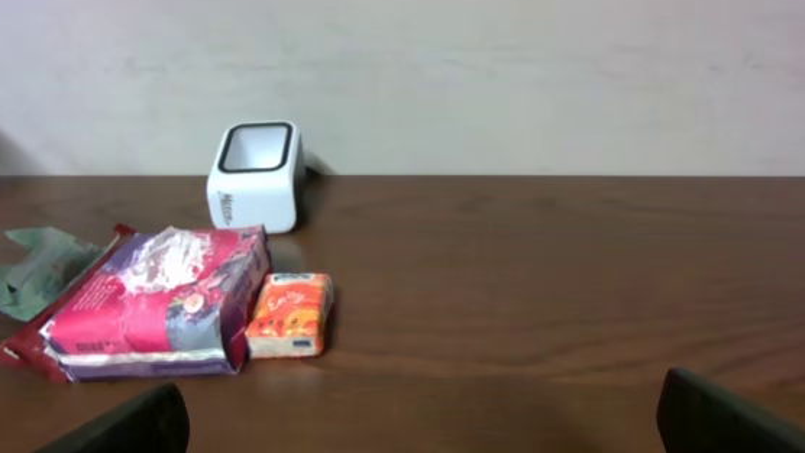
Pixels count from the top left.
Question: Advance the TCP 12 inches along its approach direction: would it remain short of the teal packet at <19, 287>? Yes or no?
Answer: No.

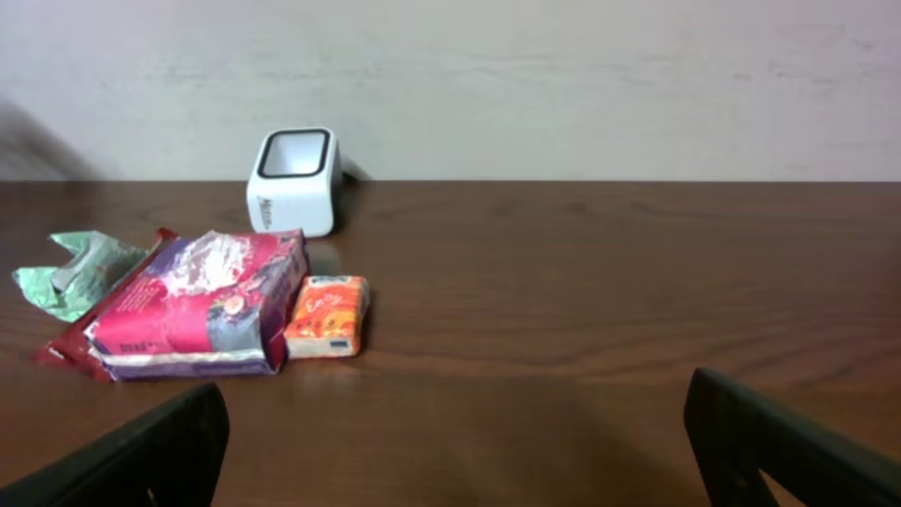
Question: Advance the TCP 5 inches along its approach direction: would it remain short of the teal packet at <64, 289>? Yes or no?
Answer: Yes.

